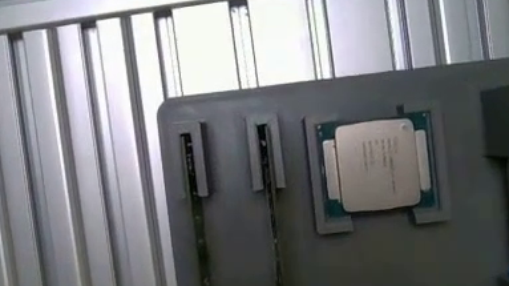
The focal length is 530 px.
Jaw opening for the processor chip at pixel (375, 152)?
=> approximately 1.5 inches
